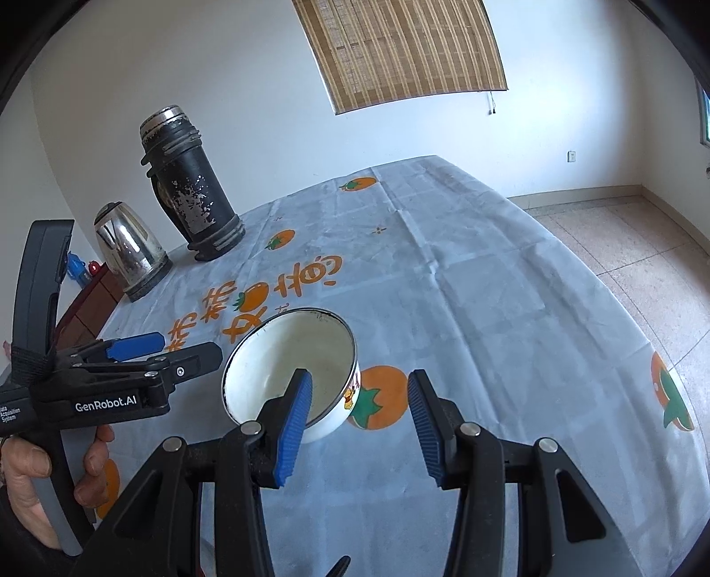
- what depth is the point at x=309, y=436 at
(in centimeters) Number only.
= 15.6
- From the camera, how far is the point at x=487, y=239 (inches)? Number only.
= 11.6
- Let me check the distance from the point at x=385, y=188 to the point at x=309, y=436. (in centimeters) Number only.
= 46.9
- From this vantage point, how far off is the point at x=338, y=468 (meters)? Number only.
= 0.162
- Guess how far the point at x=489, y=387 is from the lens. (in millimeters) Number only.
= 173
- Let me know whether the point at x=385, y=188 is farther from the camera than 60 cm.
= no
